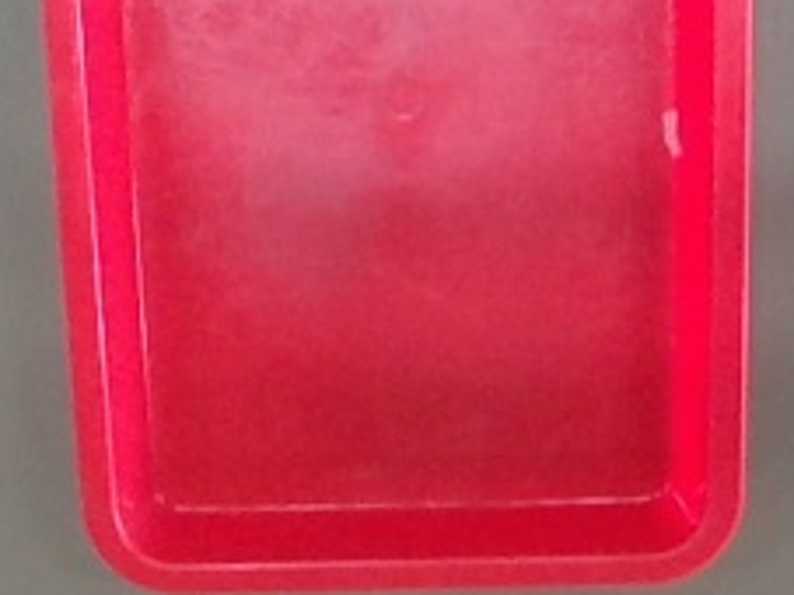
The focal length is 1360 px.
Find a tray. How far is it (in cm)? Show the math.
Pixel: (397, 169)
Edge pixels: (54, 168), (750, 153)
Apparent span = sqrt((750 - 54)^2 + (168 - 153)^2) = 696 px
Physical span: about 26.7 cm
Depth = focal length * physical span / apparent span = 1360 * 26.7 / 696 = 52.2 cm
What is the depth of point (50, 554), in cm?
57.6
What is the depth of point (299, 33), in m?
0.535
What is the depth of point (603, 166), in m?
0.544
